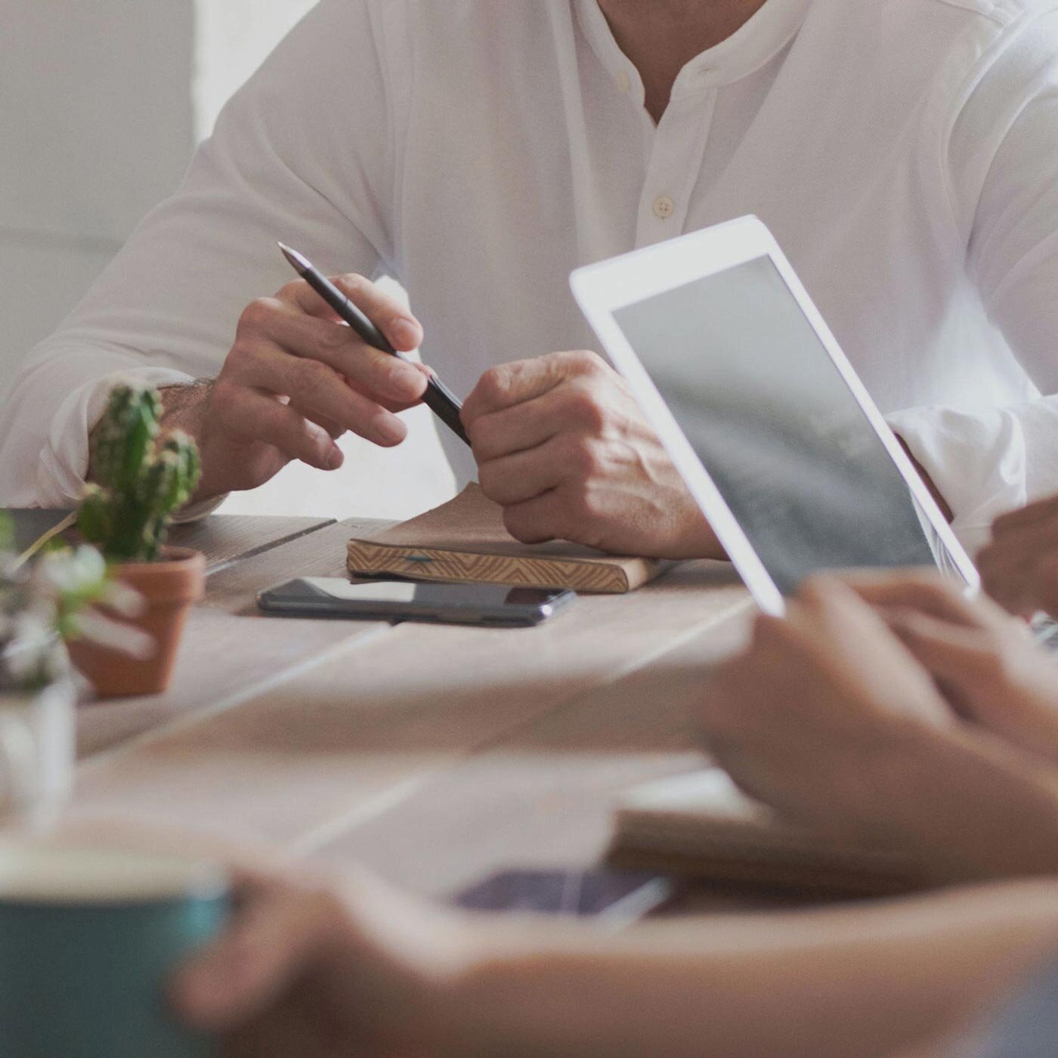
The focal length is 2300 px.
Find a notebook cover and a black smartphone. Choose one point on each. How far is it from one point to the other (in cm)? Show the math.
Notebook cover: at (745, 841), depth ≈ 71.3 cm
Black smartphone: at (412, 602), depth ≈ 98.2 cm
Offset in the image plane ≈ 13.4 cm
Depth offset = 98.2 − 71.3 = 26.9 cm
Straight-line distance = √(offset in the image plane² + depth offset²) = √(13.4² + 26.9²) = 30.1 cm
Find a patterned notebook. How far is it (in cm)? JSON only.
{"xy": [491, 553], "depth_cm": 103.5}
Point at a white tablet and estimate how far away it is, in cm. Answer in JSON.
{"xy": [764, 410], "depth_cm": 97.7}
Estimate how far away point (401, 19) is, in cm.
141.3
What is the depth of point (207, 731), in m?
0.826
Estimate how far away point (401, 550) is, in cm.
104.3
